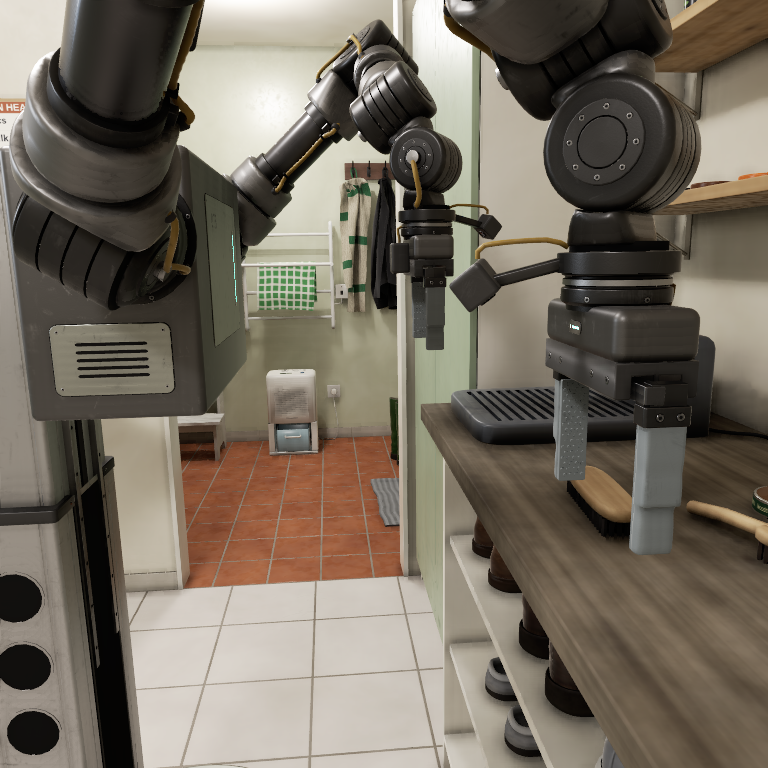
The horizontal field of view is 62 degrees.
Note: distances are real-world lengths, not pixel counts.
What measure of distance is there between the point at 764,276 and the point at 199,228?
0.938m

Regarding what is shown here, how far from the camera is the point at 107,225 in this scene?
0.447m

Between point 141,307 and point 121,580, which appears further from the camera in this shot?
point 121,580

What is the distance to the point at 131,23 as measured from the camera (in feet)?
1.096

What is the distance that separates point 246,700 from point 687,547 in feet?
4.805

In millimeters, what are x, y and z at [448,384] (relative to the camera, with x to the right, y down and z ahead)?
(163, 1, 1630)

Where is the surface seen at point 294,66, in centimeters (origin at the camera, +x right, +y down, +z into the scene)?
(-53.7, -190.6, 386.3)

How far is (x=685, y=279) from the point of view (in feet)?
4.367

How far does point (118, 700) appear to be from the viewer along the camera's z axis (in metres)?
0.936

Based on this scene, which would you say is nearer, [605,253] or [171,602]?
[605,253]

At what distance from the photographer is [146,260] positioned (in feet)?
1.710

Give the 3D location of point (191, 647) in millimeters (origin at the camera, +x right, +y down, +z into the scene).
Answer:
(-601, 823, 2009)

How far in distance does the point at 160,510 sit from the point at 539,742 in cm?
179.9

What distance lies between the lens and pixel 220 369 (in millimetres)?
759

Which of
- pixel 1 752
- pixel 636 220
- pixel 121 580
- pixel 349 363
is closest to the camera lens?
pixel 636 220

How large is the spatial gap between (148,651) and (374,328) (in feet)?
8.537

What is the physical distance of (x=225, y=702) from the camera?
1757 mm

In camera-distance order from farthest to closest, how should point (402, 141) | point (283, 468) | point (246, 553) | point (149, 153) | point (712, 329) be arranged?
point (283, 468) → point (246, 553) → point (712, 329) → point (402, 141) → point (149, 153)

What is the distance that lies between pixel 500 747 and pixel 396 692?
0.701 m

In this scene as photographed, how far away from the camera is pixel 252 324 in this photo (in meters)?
4.134

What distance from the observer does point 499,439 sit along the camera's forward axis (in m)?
1.050

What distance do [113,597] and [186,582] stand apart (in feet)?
5.244

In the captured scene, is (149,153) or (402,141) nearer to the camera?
(149,153)
